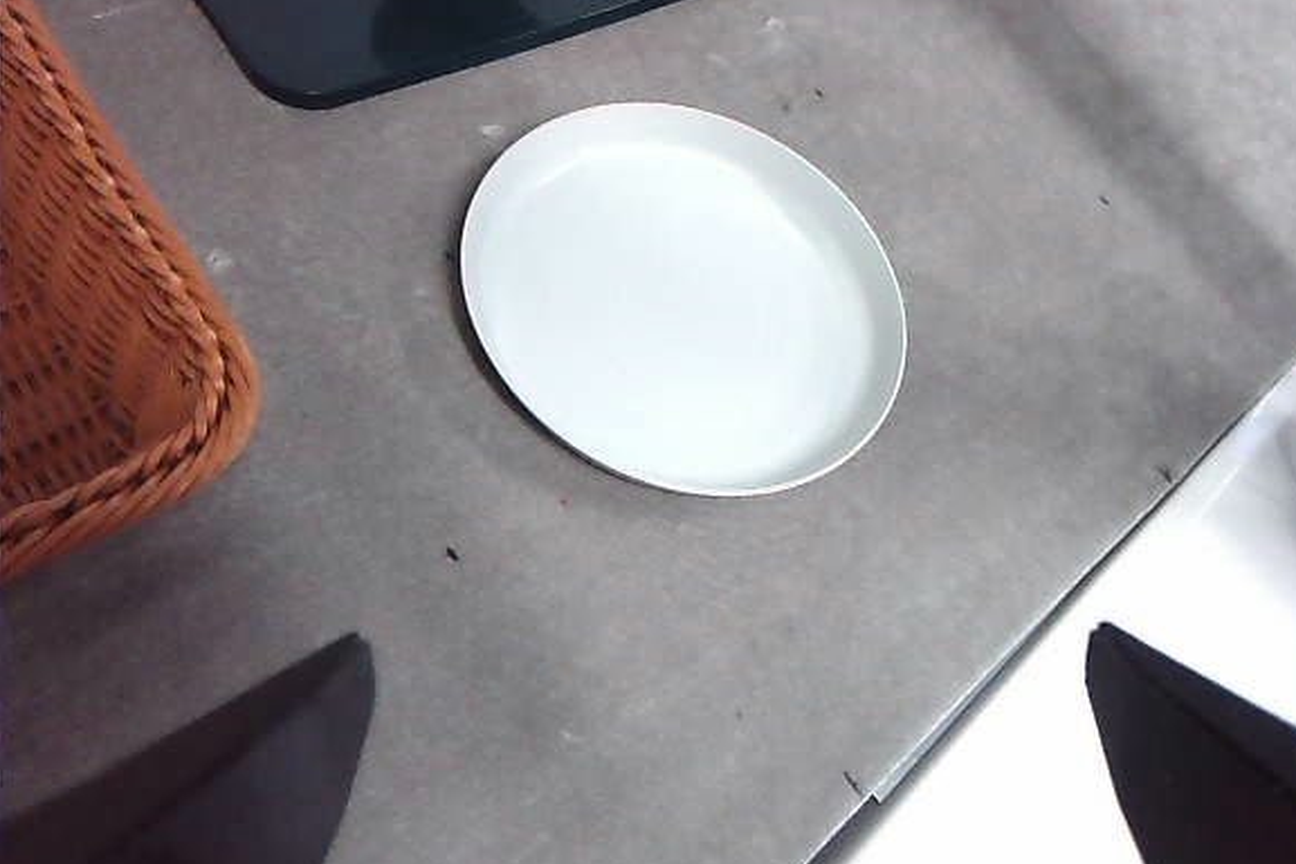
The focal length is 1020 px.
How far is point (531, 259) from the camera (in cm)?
40.8
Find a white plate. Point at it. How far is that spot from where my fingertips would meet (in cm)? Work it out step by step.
Where the fingertips would meet: pixel (741, 656), depth ≈ 12.3 cm
White plate: pixel (683, 299), depth ≈ 42.5 cm
Ahead = object depth - fingertip depth = 42.5 - 12.3 = 30.2 cm
Right of the fingertips ≈ -2.2 cm
Down from the fingertips ≈ -7.7 cm
Straight-line distance = sqrt(ahead^2 + right^2 + down^2) = sqrt(30.2^2 + (-2.2)^2 + (-7.7)^2) = 31.2 cm
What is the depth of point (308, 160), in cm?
39.8
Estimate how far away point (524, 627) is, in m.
0.34
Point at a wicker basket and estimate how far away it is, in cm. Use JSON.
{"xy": [124, 360], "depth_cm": 31.1}
